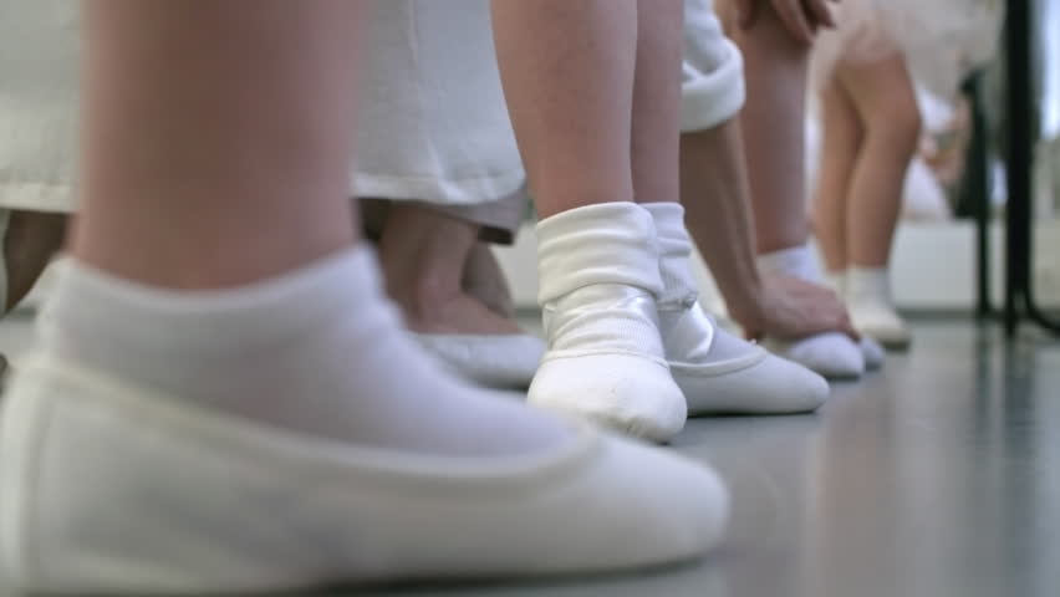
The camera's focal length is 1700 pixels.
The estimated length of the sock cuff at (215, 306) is 0.09m.
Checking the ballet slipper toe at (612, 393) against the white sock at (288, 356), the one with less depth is the white sock.
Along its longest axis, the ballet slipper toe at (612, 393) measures 0.06m.
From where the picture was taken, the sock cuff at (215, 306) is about 0.45m away.
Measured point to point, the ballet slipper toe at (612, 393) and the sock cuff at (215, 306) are 0.21m apart.
